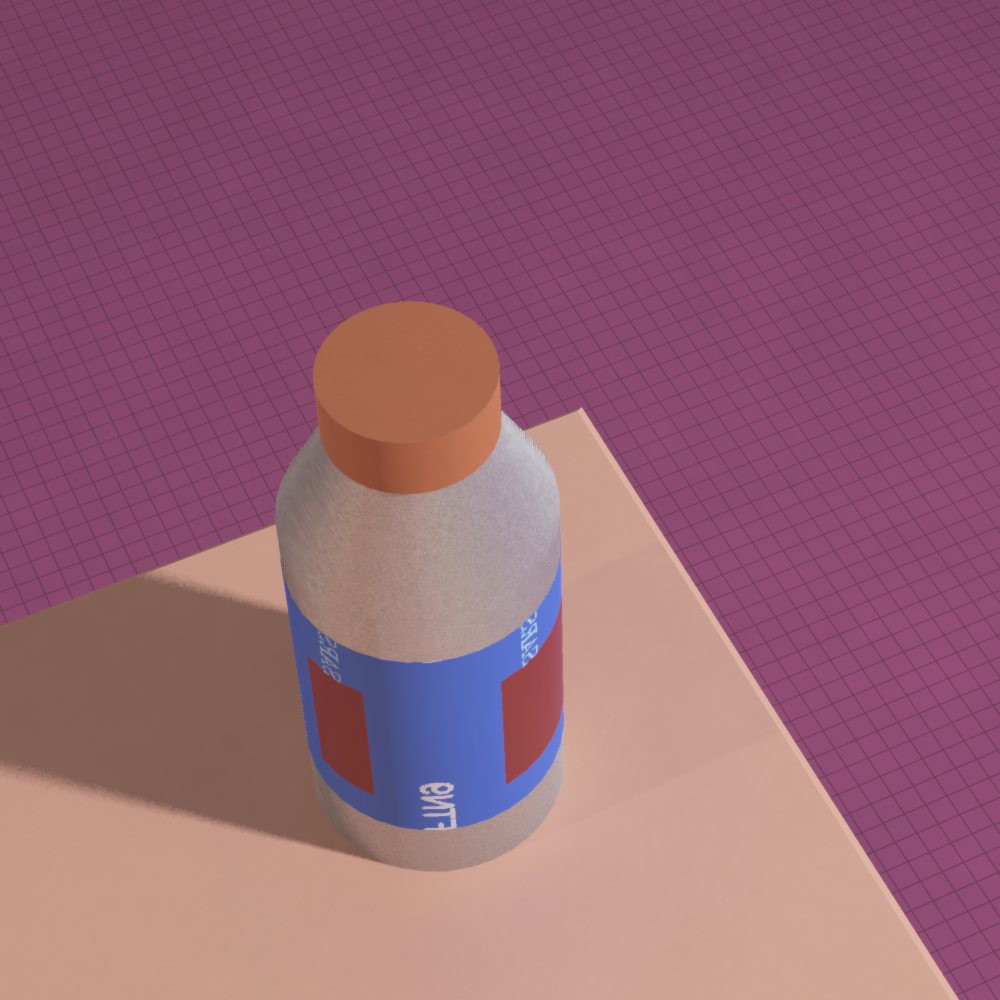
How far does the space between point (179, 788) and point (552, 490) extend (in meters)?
0.110

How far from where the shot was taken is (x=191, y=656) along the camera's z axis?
21.71 inches

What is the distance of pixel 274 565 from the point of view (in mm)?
565

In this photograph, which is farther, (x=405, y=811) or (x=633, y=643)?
(x=633, y=643)

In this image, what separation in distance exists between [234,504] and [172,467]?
0.150 feet

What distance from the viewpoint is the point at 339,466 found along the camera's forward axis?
0.447 meters

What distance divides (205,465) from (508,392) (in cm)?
17.8

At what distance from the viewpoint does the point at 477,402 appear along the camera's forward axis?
0.439 metres

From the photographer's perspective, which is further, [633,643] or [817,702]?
[817,702]

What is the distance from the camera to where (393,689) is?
472 millimetres

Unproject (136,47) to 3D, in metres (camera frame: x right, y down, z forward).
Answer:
(-0.233, -0.290, 1.774)

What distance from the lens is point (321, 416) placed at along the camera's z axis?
443 mm

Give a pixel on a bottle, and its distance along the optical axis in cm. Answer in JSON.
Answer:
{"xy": [424, 594], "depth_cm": 45.4}

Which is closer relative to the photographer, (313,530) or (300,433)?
(313,530)

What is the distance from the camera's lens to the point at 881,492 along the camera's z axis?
1.534 metres

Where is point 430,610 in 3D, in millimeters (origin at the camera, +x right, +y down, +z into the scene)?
(-11, 18, 455)

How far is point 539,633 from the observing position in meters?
0.478

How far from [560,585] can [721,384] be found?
1.111 meters
